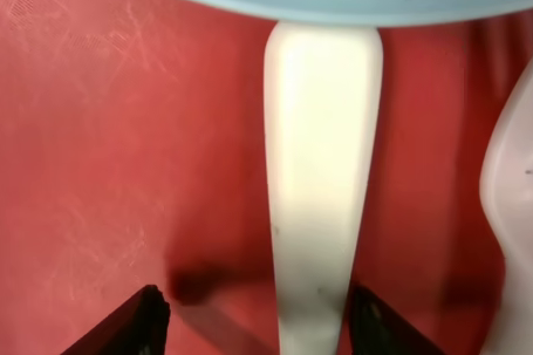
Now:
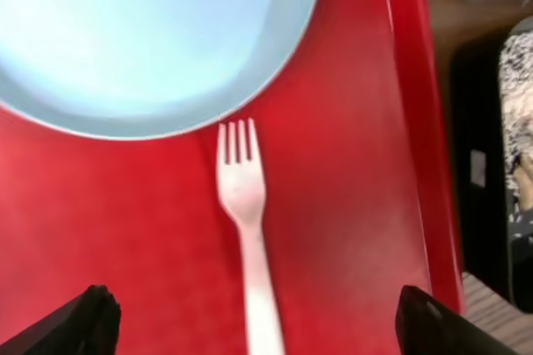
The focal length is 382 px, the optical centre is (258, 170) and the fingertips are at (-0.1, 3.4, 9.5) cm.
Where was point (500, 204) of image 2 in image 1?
out of view
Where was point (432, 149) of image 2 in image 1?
out of view
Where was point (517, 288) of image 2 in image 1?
out of view
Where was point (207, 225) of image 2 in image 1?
[428, 240]
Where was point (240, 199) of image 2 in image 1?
out of view
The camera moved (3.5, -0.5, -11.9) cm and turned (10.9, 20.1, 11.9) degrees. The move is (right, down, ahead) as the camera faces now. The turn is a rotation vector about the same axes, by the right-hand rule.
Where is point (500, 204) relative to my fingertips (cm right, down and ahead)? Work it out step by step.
Same point in image 1: out of view, so can't triangulate
Depth by eye ≈ 22.4 cm
Right of the camera ≈ 14.4 cm
Down from the camera ≈ 2.0 cm
From the fingertips = (right, down, depth) - fingertips = (14.4, 2.0, 22.4) - (-0.1, 3.4, 9.5) = (14.5, -1.4, 12.9) cm
Between the fingers? no
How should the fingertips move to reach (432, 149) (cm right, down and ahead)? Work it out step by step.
Same point in image 1: out of view, so can't triangulate
Depth by eye ≈ 23.1 cm
Right of the camera = (x - centre x) · depth / focal length = (432 - 258) · 23.1 / 382 = 10.5 cm
Down from the camera = (y - centre y) · depth / focal length = (149 - 170) · 23.1 / 382 = -1.3 cm
From the fingertips = (right, down, depth) - fingertips = (10.5, -1.3, 23.1) - (-0.1, 3.4, 9.5) = (10.6, -4.7, 13.6) cm
Between the fingers? no
